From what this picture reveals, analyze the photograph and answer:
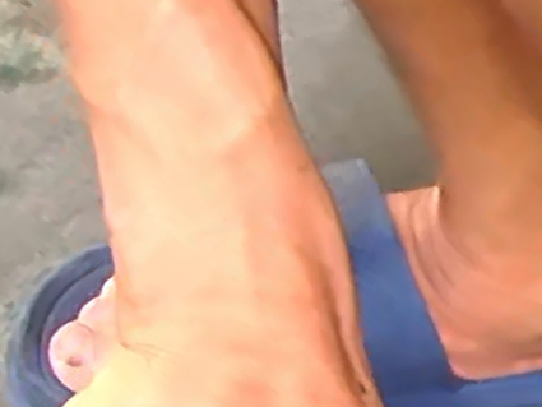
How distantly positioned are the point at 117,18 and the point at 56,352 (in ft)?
0.53

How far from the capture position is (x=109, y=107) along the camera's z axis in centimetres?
25.3

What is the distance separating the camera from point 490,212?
33.4 centimetres

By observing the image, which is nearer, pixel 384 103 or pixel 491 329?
pixel 491 329

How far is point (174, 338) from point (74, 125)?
320 mm

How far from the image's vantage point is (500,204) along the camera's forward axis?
1.088 ft

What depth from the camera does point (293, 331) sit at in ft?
0.77

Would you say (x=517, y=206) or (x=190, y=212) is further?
(x=517, y=206)

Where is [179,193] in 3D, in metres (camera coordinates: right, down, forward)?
(-0.023, -0.003, 0.243)

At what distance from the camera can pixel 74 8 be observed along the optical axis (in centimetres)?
26.3

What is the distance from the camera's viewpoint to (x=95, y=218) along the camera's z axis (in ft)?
1.55

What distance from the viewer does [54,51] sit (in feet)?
1.93

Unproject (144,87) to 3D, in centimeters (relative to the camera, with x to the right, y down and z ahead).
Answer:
(-3.1, -2.9, 24.6)

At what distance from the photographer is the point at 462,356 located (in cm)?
37.5

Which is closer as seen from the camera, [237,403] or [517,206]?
[237,403]

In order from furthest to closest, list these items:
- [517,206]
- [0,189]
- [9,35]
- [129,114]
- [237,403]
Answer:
1. [9,35]
2. [0,189]
3. [517,206]
4. [129,114]
5. [237,403]

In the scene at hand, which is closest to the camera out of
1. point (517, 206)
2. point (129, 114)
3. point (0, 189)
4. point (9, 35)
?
point (129, 114)

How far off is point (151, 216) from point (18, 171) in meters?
0.27

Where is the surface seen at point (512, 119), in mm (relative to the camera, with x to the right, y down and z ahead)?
(69, -24, 295)

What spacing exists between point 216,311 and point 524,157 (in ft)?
0.41

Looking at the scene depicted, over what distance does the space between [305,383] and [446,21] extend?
3.92 inches

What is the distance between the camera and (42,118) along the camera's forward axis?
53.4cm

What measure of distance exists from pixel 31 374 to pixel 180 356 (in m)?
0.15
